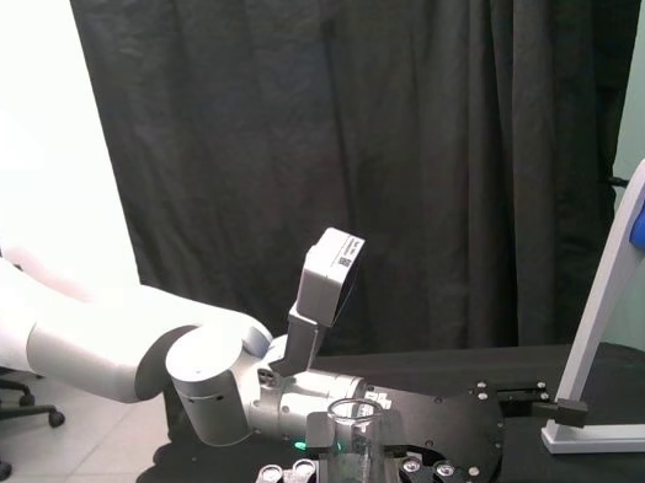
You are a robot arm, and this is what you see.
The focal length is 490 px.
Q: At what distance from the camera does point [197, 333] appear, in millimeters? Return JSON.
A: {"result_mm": 383}
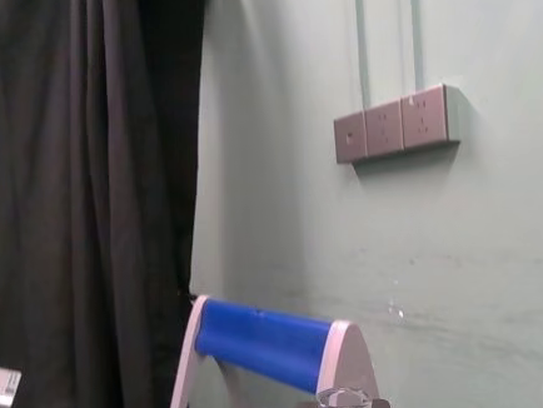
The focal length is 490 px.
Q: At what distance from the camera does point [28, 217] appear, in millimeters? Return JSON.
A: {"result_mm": 1216}
